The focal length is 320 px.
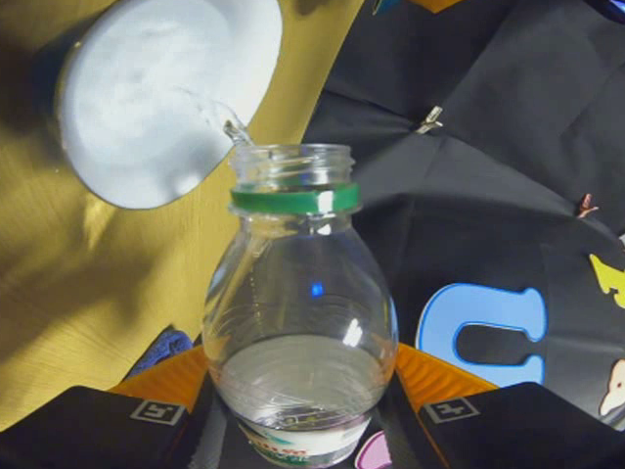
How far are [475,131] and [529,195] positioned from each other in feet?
0.70

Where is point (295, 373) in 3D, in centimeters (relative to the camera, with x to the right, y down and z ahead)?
(-0.4, 4.6, 8.3)

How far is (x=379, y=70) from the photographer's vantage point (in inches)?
26.86

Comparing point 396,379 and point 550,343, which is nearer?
point 396,379

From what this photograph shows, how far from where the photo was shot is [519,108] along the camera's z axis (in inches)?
24.31

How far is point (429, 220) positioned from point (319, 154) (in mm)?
568

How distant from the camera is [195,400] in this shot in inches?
3.25

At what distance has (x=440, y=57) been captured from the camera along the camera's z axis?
0.69 meters

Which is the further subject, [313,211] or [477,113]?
[477,113]

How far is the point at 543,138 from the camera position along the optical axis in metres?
0.60

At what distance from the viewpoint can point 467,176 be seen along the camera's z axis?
0.61 meters

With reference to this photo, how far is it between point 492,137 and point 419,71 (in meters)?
0.28

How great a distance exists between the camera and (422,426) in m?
0.07

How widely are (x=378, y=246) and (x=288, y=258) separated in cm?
53.2

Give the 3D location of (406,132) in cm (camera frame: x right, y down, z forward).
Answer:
(21.9, -26.4, 65.8)

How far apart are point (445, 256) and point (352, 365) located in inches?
21.46

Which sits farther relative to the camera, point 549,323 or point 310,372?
point 549,323

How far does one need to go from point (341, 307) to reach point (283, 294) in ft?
0.06

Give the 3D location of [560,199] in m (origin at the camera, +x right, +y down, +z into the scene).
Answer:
(0.598, -0.088, 0.564)

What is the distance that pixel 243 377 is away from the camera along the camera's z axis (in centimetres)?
8.5

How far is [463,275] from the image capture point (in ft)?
1.80
